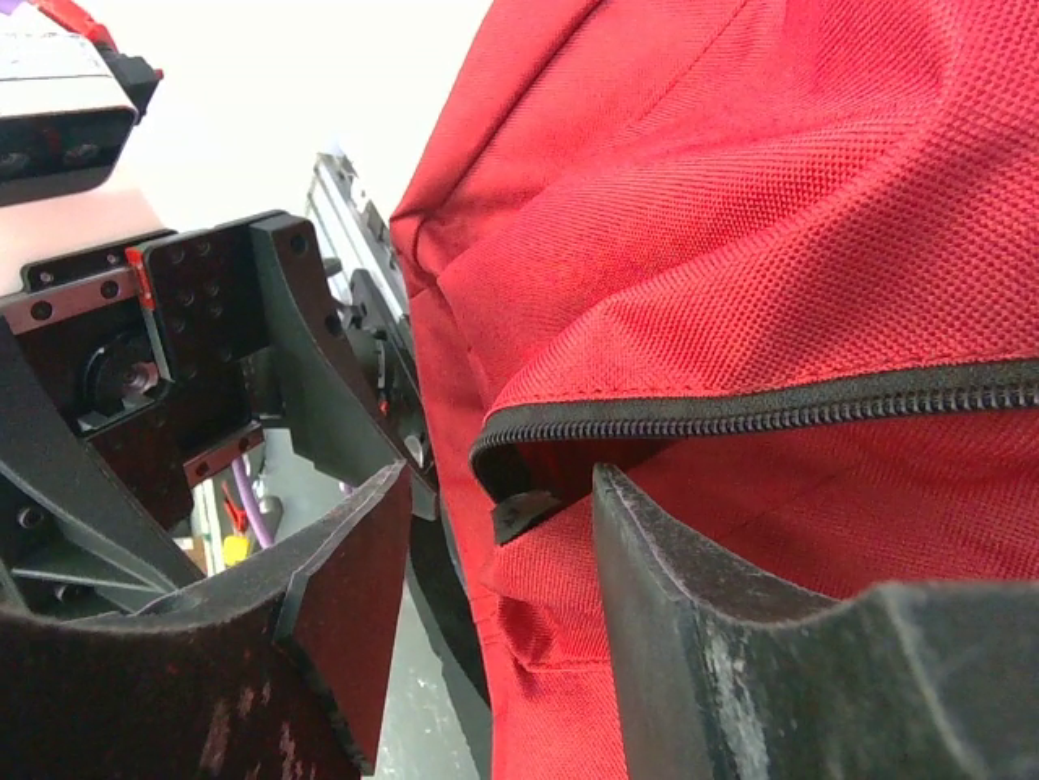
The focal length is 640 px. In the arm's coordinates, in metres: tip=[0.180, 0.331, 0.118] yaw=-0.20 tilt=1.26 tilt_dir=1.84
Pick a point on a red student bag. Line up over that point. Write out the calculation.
Red student bag: at (723, 207)
Where the gripper would land: (645, 477)
Gap right in the picture ≈ 0.042 m
Gap up in the picture ≈ 0.059 m
Picture right, in the arm's axes = (cos(yaw), sin(yaw)) = (cos(-0.20), sin(-0.20)) = (0.980, -0.199)
Picture up, in the arm's axes = (-sin(yaw), cos(yaw)) = (0.199, 0.980)
Move = gap right · picture right + gap up · picture up = 0.042 · (0.980, -0.199) + 0.059 · (0.199, 0.980) = (0.053, 0.049) m
Target = tip + move = (0.180, 0.331) + (0.053, 0.049) = (0.233, 0.380) m
Distance to move = √(0.053² + 0.049²) = 0.072 m
Lined up before the move (within 0.02 m)? 0.072 ≥ 0.02, so no
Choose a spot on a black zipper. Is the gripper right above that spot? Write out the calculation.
Black zipper: at (986, 385)
Where the gripper would land: (645, 477)
Gap right in the picture ≈ 0.088 m
Gap up in the picture ≈ 0.012 m
Picture right, in the arm's axes = (cos(yaw), sin(yaw)) = (cos(-0.20), sin(-0.20)) = (0.980, -0.199)
Picture up, in the arm's axes = (-sin(yaw), cos(yaw)) = (0.199, 0.980)
Move = gap right · picture right + gap up · picture up = 0.088 · (0.980, -0.199) + 0.012 · (0.199, 0.980) = (0.089, -0.006) m
Target = tip + move = (0.180, 0.331) + (0.089, -0.006) = (0.269, 0.325) m
Distance to move = √(0.089² + (-0.006)²) = 0.089 m
Lined up (within 0.02 m)? 0.089 ≥ 0.02, so no
